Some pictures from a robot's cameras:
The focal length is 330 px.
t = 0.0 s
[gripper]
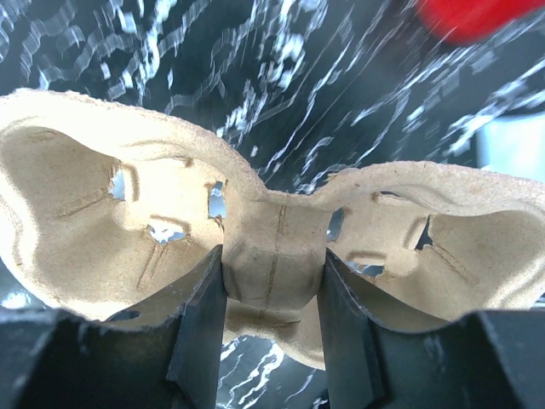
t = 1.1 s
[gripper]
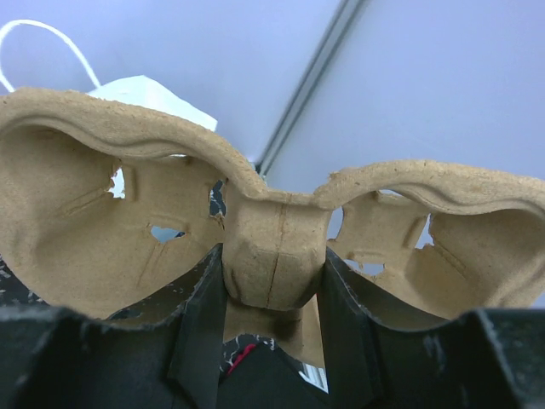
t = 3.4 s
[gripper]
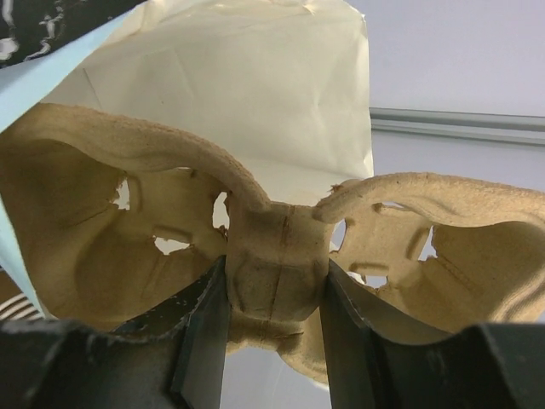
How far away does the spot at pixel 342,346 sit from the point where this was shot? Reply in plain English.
From where the picture was taken, the spot at pixel 342,346 is about 78 mm away.
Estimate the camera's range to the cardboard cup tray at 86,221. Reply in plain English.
The distance from the camera to the cardboard cup tray at 86,221 is 150 mm.
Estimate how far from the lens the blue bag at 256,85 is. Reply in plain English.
The depth at the blue bag at 256,85 is 282 mm.
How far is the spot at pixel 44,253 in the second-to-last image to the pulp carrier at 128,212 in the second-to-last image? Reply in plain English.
The distance from the spot at pixel 44,253 in the second-to-last image to the pulp carrier at 128,212 in the second-to-last image is 40 mm.
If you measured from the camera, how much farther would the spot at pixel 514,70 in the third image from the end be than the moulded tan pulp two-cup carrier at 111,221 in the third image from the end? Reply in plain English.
From the camera, the spot at pixel 514,70 in the third image from the end is more distant than the moulded tan pulp two-cup carrier at 111,221 in the third image from the end by 157 mm.
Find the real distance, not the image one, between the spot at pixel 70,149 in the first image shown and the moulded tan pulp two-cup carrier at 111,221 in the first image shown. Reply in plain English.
The estimated distance from the moulded tan pulp two-cup carrier at 111,221 in the first image shown to the spot at pixel 70,149 in the first image shown is 42 mm.
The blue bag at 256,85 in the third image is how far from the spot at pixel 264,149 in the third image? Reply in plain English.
The real-world distance between the spot at pixel 264,149 in the third image and the blue bag at 256,85 in the third image is approximately 56 mm.
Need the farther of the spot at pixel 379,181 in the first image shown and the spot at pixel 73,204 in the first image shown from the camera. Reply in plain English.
Of the spot at pixel 379,181 in the first image shown and the spot at pixel 73,204 in the first image shown, the more distant from the viewpoint is the spot at pixel 73,204 in the first image shown.
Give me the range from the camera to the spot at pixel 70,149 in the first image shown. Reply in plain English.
The image puts the spot at pixel 70,149 in the first image shown at a depth of 134 mm.
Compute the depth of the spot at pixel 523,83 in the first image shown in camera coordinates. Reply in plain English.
The distance between the lens and the spot at pixel 523,83 in the first image shown is 323 mm.
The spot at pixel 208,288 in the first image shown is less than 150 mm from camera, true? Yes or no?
Yes.
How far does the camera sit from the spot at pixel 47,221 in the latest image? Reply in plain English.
The distance from the camera to the spot at pixel 47,221 in the latest image is 134 mm.
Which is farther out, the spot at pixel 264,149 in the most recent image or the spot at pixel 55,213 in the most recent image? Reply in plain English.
Of the spot at pixel 264,149 in the most recent image and the spot at pixel 55,213 in the most recent image, the one sitting further away is the spot at pixel 264,149 in the most recent image.
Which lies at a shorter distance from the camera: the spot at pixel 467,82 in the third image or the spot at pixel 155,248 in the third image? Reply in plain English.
Between the spot at pixel 467,82 in the third image and the spot at pixel 155,248 in the third image, the lens is nearest to the spot at pixel 155,248 in the third image.
